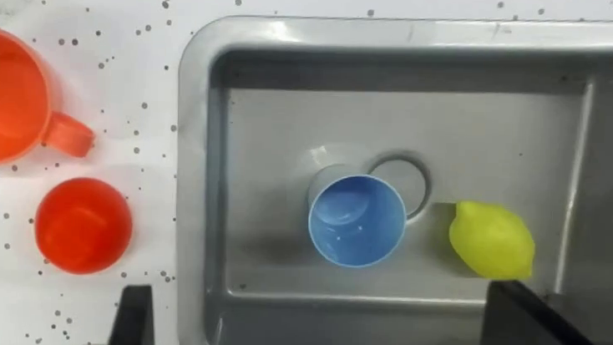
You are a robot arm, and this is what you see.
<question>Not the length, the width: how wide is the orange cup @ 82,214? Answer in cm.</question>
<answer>4.6</answer>
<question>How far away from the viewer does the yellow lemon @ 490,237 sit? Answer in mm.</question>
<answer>334</answer>
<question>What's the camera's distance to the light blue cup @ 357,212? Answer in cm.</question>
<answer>31.7</answer>
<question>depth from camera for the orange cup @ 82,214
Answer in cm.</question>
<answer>28.5</answer>
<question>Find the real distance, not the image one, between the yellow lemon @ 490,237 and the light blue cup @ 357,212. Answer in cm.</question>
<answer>8.0</answer>
